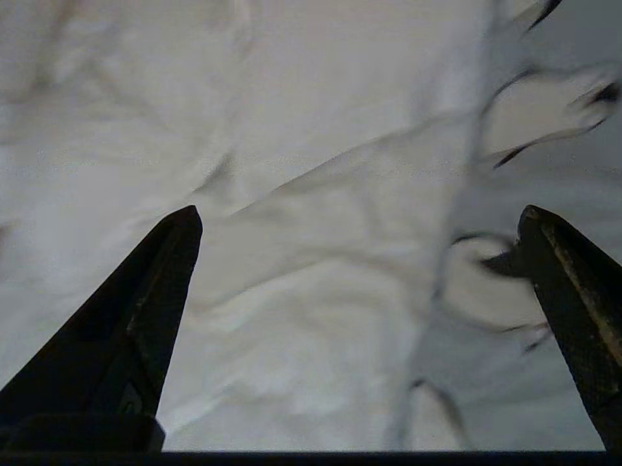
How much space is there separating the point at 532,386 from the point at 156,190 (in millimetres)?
670

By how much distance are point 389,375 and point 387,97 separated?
31.3cm

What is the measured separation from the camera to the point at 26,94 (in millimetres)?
968

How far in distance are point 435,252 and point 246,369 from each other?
0.282 metres

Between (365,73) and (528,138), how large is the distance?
0.262 meters

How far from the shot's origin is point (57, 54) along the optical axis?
95.3 centimetres

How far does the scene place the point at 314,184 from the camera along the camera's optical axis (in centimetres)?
58.0

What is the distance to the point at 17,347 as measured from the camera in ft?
3.140

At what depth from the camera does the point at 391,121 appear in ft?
1.658

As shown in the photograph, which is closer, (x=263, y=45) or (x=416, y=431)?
(x=416, y=431)

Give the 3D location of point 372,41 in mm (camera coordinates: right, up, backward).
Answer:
(69, 216, -467)

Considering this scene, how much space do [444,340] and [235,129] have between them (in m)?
0.399

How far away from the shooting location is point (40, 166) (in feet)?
2.671

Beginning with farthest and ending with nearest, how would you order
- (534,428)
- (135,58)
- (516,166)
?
(135,58), (516,166), (534,428)

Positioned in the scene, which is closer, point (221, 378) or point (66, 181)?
point (221, 378)

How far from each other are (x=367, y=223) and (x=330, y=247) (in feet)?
0.186

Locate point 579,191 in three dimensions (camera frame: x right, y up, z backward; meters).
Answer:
(0.142, 0.022, -0.215)

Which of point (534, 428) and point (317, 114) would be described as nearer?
point (534, 428)

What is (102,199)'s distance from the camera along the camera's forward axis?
2.542 feet

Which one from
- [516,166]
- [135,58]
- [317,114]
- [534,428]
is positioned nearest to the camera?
[534,428]

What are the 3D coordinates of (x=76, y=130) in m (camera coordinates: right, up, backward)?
(-0.413, 0.181, -0.752)

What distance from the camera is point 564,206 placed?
22.0 cm

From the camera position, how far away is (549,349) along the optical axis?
20.5 centimetres
